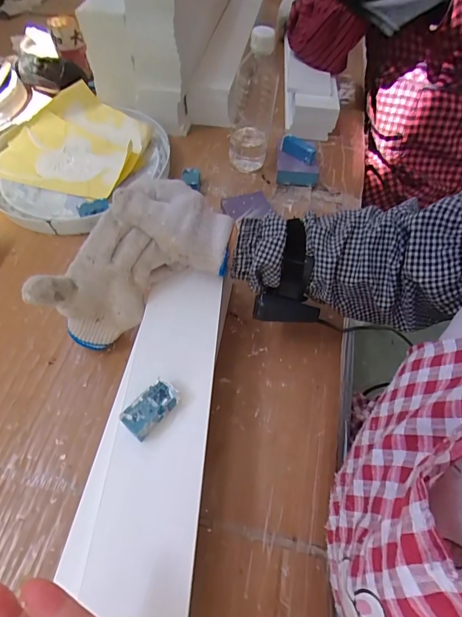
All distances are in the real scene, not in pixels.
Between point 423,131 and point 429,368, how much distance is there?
68.2cm

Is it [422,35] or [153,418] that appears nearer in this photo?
[153,418]

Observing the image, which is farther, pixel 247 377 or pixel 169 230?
pixel 247 377

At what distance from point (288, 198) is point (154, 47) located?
0.330 m

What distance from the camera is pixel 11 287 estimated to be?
516 millimetres

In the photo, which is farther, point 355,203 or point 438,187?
point 438,187

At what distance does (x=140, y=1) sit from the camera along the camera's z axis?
21.85 inches

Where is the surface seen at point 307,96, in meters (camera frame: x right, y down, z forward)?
(0.148, -0.410, 0.704)

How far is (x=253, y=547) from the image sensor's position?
34.8cm

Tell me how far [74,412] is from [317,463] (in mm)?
279

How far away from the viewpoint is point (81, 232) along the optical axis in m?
0.566

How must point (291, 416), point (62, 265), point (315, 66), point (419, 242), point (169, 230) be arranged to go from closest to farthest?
point (419, 242) → point (169, 230) → point (291, 416) → point (62, 265) → point (315, 66)

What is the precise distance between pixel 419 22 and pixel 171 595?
0.857 metres

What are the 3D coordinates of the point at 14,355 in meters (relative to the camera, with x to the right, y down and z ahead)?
(-0.271, 0.059, 0.455)

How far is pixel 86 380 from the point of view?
17.41 inches

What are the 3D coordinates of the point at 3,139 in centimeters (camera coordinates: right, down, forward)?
(-40.6, -30.2, 64.8)

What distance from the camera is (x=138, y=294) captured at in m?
0.391

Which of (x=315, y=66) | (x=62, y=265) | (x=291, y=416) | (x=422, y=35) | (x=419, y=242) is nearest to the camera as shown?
(x=419, y=242)

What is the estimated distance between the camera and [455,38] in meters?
0.612

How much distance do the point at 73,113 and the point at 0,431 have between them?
2.015 feet

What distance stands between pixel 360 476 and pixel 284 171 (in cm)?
50.3

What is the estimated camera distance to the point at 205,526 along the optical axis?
358mm

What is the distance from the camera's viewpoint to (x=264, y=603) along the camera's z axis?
32.7cm
